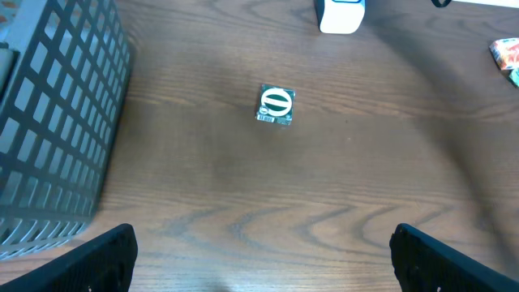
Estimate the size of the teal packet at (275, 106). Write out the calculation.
True size ≈ 6.9 cm
Opposite edges: (273, 123), (279, 87)
Size in pixels = √((279 - 273)² + (123 - 87)²) = 36 px
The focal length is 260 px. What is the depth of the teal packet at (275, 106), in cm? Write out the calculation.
Distance from the camera = focal length × true size / size in pixels = 260 × 6.9 / 36 = 49.8 cm
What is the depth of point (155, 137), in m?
0.456
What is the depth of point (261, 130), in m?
0.486
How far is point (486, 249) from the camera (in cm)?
46.6
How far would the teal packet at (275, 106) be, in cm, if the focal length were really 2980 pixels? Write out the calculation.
Distance from the camera = focal length × true size / size in pixels = 2980 × 6.9 / 36 = 571.2 cm
